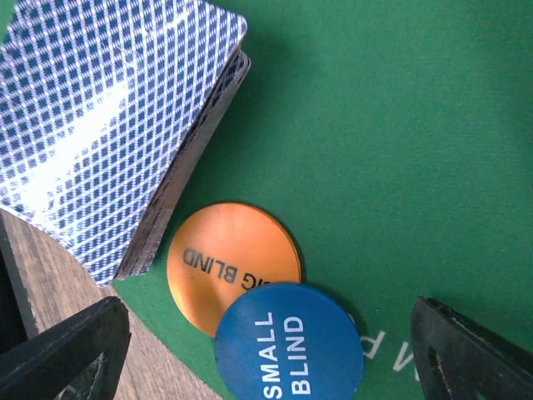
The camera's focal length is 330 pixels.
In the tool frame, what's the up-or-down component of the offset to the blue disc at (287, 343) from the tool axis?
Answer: Around 15 mm down, I think.
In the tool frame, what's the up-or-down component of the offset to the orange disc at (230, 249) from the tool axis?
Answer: Around 9 mm up, I think.
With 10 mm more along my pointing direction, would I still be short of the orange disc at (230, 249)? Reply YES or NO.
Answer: YES.
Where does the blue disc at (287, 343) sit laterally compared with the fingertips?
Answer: That's 6 mm right.
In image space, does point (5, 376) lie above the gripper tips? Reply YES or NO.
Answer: NO.
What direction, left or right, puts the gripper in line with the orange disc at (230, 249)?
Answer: Left!
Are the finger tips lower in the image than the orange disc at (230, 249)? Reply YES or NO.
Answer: YES.
